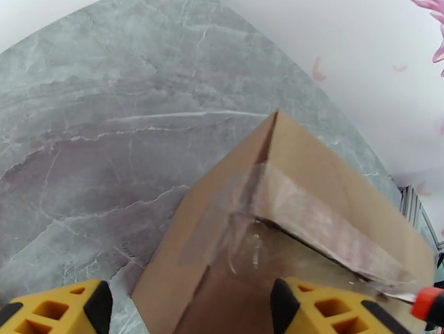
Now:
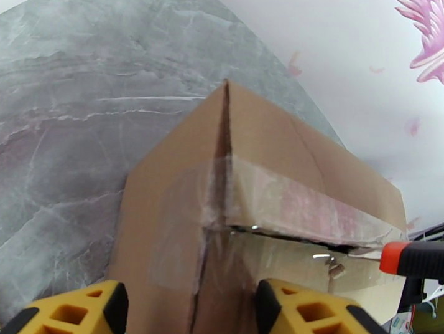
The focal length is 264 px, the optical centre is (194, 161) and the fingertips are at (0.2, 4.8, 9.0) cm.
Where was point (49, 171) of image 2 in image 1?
[61, 187]
